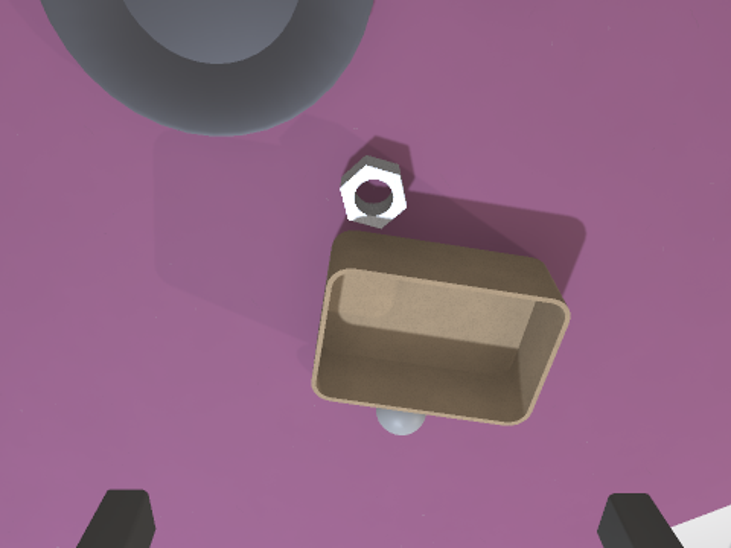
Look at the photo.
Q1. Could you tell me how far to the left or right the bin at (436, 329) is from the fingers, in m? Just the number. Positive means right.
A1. 0.061

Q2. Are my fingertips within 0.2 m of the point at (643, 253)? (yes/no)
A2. No.

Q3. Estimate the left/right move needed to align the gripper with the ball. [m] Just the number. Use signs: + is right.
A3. 0.033

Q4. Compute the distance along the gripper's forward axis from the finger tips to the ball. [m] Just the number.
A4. 0.239

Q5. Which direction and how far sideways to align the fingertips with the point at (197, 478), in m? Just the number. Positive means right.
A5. -0.144

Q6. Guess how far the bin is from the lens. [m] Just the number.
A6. 0.441

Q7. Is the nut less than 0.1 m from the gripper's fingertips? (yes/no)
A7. No.

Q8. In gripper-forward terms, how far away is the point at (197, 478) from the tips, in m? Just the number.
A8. 0.287

